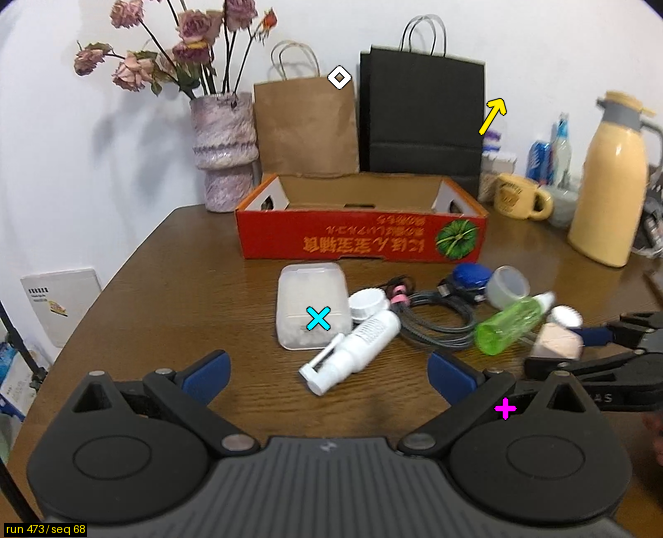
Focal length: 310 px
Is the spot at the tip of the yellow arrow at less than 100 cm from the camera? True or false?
true
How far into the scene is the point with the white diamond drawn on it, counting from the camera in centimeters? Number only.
53.3
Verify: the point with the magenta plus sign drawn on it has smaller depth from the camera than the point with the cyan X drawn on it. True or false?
true
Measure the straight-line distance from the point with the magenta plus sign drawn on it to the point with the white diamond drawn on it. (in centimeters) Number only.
63.8
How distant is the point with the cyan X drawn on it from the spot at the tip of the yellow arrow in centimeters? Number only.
75.1
